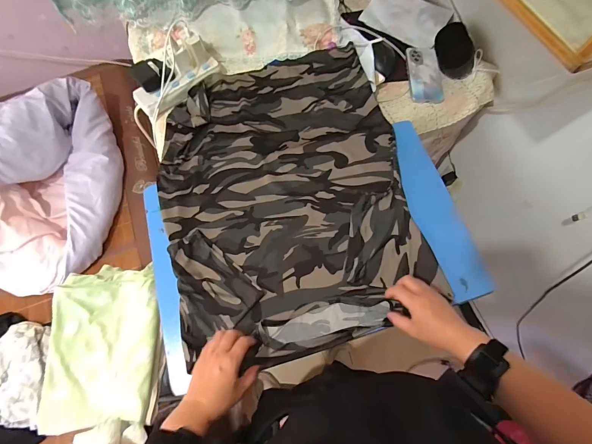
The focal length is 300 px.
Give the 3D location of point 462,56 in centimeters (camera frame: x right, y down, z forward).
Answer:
(38.6, -38.5, 69.0)

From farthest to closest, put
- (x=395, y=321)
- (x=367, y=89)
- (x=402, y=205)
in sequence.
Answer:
(x=367, y=89)
(x=402, y=205)
(x=395, y=321)

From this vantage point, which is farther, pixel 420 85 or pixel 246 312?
pixel 420 85

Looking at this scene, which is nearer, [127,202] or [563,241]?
[563,241]

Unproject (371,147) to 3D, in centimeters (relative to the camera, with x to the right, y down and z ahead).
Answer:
(16.4, -16.3, 64.7)

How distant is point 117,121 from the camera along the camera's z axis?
3.618ft

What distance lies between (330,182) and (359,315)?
0.27 metres

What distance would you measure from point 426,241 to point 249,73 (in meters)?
0.57

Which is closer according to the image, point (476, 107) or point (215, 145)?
point (215, 145)

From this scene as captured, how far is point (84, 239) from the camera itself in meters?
0.87

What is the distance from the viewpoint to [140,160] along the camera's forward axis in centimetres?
104.0

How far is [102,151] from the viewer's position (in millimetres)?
947

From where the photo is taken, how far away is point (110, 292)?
0.70m

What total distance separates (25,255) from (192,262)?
25.31 inches

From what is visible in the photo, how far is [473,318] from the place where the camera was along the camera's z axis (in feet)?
3.81

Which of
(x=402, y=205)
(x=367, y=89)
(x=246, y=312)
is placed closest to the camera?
(x=246, y=312)

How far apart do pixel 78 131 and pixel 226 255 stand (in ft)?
2.58

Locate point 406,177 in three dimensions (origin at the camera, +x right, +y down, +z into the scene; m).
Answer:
(0.235, -0.095, 0.634)

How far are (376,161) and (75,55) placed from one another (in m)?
1.19

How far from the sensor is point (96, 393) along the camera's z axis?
24.52 inches

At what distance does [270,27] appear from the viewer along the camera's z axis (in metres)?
0.76

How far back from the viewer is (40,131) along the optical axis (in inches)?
33.71

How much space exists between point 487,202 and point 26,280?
4.586 feet
